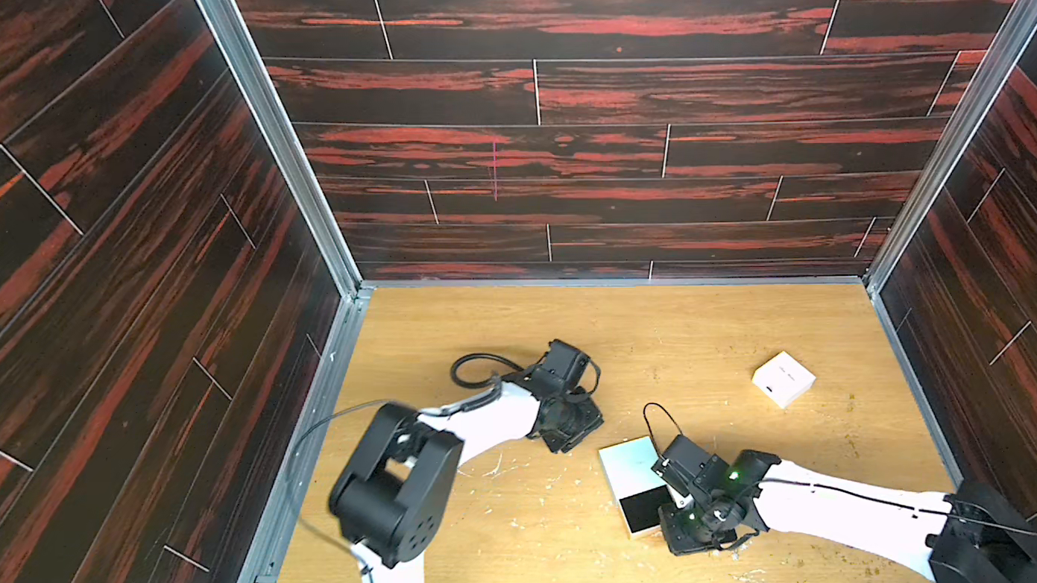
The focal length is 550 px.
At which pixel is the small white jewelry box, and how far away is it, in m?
(783, 380), 1.030 m
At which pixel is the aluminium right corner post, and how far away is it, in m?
(965, 123), 0.931 m
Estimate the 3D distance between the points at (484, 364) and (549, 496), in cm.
25.0
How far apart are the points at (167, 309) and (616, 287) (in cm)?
79.5
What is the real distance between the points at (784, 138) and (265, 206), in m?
0.917
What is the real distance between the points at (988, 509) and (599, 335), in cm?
76.2
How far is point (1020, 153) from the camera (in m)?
0.845
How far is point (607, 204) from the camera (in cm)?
108.4
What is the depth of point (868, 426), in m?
1.005
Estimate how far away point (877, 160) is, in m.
1.025
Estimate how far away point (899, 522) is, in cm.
48.1
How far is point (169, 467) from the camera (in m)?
0.735
